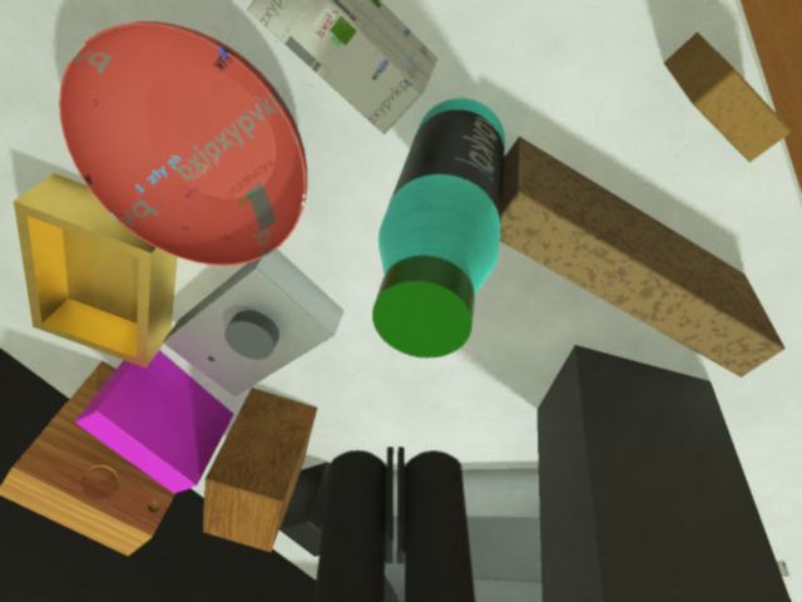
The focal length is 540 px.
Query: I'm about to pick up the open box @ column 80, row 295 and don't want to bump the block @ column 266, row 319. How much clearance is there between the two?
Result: 5mm.
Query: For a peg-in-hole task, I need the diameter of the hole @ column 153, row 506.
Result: 8mm.
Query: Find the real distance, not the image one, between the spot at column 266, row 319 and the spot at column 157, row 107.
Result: 127mm.
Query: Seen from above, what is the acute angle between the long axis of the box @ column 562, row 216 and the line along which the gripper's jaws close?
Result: 27°.
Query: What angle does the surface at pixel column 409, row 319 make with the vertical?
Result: 90°.
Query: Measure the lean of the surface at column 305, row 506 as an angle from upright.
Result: 0°.
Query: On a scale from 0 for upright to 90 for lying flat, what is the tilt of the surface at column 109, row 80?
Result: 47°.
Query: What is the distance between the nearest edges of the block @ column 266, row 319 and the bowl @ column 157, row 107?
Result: 11mm.
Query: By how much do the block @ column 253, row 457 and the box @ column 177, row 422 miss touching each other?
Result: 11mm.
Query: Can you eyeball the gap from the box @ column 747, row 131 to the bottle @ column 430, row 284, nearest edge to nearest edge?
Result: 70mm.
